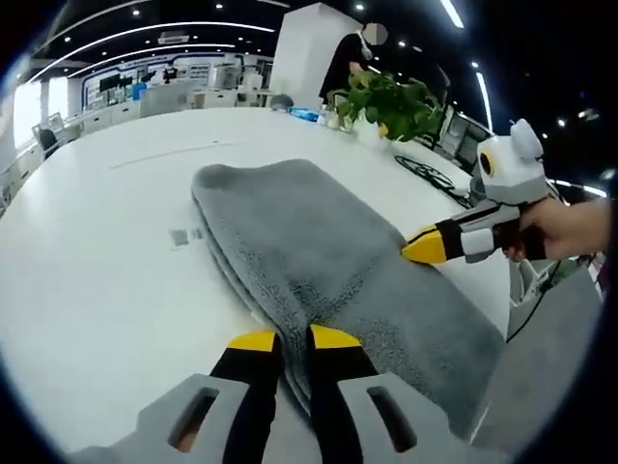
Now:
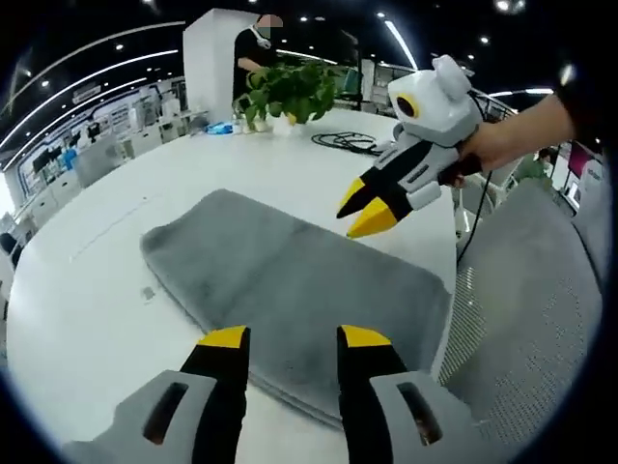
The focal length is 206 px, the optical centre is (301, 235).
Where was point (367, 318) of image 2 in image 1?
[447, 359]
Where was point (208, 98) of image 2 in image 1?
[292, 84]
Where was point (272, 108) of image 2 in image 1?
[369, 112]
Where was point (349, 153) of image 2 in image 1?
[429, 184]
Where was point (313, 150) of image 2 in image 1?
[393, 168]
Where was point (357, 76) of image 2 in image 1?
[440, 117]
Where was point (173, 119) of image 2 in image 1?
[251, 92]
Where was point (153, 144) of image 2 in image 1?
[226, 106]
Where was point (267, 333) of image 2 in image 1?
hidden
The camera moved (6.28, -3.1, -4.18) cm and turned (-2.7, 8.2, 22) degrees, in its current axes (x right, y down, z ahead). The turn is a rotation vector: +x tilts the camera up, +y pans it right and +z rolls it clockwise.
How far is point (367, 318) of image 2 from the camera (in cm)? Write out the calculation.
Match in image 1: (447, 359)
Lens distortion: too large to triangulate
Estimated depth ≈ 16.6 cm
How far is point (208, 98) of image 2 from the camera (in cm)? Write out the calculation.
Match in image 1: (292, 84)
Lens distortion: too large to triangulate
Estimated depth ≈ 242.0 cm
